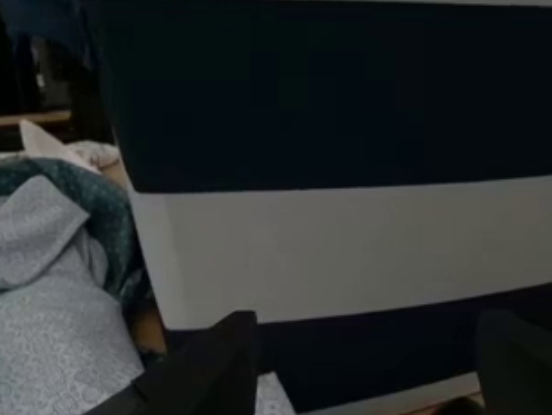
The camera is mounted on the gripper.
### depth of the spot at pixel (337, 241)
Around 22.4 centimeters

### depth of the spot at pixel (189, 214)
Around 19.9 centimeters

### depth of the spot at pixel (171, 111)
Around 17.8 centimeters

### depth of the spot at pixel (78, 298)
Around 32.2 centimeters

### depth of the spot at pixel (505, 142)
Around 22.1 centimeters

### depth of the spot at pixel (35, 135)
Around 54.8 centimeters

